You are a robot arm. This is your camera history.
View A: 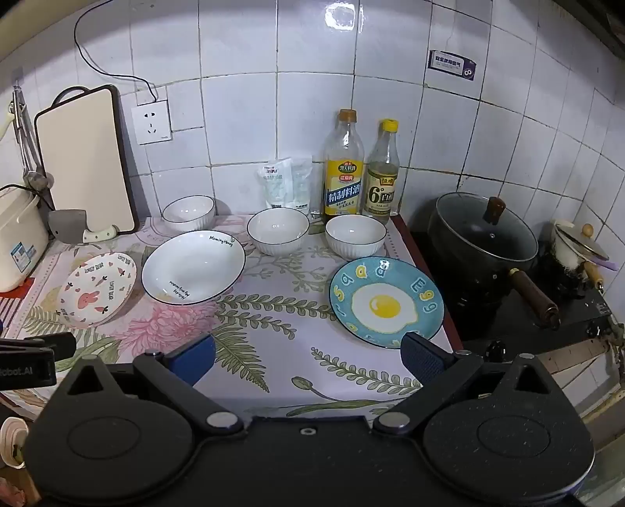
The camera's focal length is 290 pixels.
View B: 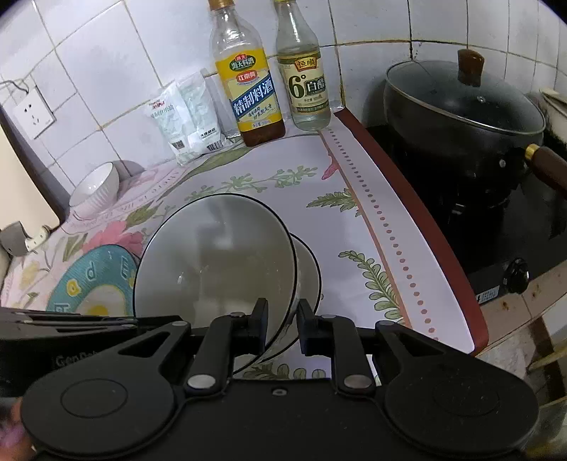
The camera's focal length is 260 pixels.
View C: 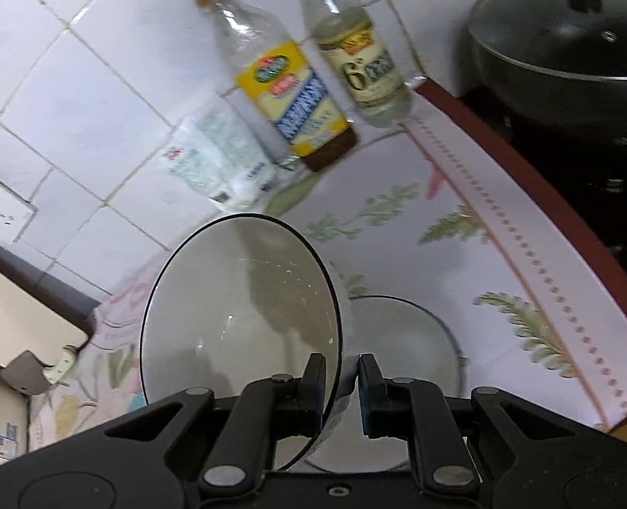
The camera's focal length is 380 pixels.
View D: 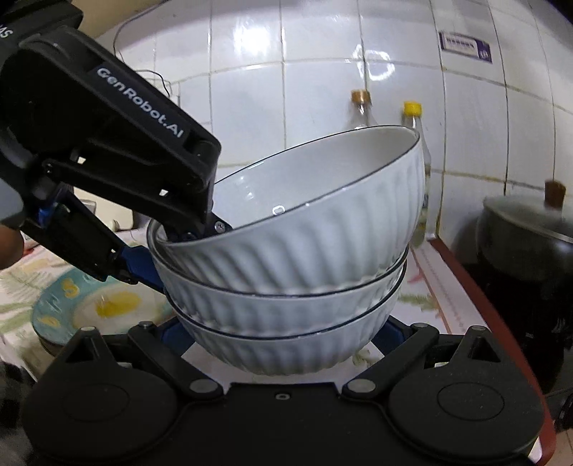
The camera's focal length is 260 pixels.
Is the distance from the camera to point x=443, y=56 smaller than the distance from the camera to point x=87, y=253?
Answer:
no
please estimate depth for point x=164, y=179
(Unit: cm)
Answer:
Roughly 8.0 centimeters from the viewpoint.
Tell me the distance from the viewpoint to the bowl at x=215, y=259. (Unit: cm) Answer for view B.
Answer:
17.9 centimeters or so.
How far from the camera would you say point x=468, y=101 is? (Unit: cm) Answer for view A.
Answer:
I'd estimate 50.7 centimeters.
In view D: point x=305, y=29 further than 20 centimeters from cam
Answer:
yes
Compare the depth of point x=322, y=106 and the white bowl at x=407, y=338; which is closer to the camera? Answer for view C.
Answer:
The white bowl at x=407, y=338 is nearer the lens.
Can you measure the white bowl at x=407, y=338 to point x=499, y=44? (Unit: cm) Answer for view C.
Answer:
About 29.6 centimeters, straight-line.
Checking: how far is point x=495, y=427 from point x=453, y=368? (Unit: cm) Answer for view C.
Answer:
Just about 21.7 centimeters.
